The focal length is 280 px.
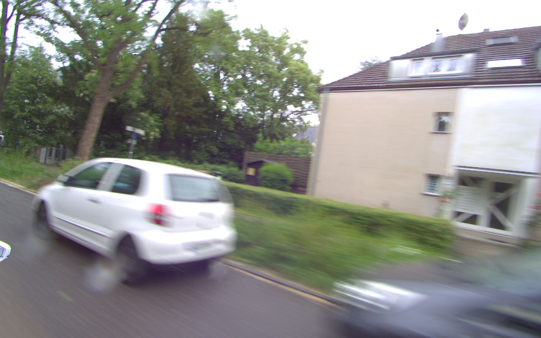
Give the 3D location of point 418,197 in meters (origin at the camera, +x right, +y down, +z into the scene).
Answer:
(6.51, 0.90, 12.29)

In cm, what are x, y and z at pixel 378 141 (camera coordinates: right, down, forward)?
(513, -162, 1338)

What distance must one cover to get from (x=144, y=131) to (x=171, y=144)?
9.21ft

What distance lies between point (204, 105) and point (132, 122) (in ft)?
17.5

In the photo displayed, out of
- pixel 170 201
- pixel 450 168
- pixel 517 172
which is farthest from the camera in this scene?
pixel 450 168

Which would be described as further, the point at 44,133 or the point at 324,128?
the point at 44,133

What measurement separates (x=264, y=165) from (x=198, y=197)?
1101 cm

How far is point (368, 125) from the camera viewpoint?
1368 cm

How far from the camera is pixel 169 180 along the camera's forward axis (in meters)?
3.75

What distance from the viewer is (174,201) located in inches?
138

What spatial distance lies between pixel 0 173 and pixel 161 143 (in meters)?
9.00

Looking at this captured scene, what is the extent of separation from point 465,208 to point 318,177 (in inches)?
259

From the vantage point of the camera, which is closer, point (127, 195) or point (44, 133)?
point (127, 195)

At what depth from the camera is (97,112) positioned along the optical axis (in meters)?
9.92

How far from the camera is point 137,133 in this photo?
47.5 feet

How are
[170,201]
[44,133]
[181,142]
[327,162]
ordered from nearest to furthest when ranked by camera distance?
[170,201]
[327,162]
[181,142]
[44,133]

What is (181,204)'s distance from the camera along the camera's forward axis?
11.6 ft

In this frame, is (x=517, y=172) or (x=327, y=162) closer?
(x=517, y=172)

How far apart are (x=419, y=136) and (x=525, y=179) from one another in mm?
3956

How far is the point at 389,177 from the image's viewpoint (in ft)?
42.7

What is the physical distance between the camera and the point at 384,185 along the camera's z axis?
13086 mm

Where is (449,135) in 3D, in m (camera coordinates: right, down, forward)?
(7.56, -1.68, 11.80)

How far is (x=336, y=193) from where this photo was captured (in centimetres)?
1436
